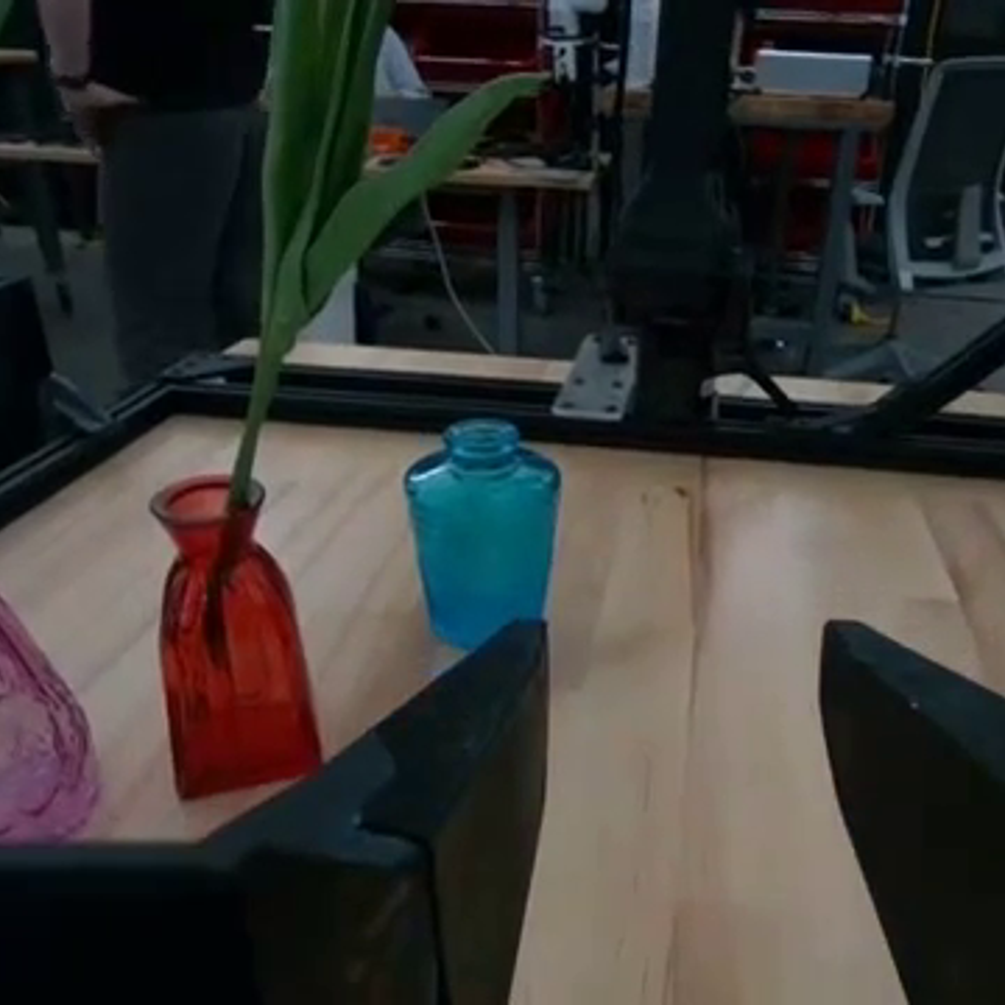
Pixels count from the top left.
Q1. If the red vase at pixel <233, 643> and the blue vase at pixel <481, 531> traded places, would the red vase at pixel <233, 643> then be on the left or right of the blue vase at pixel <481, 531> in the photo?
A1. right

Q2. Which side should I shove the red vase at pixel <233, 643> from, left or right, so it slides out of the frame across the closer side edge?
A2. right

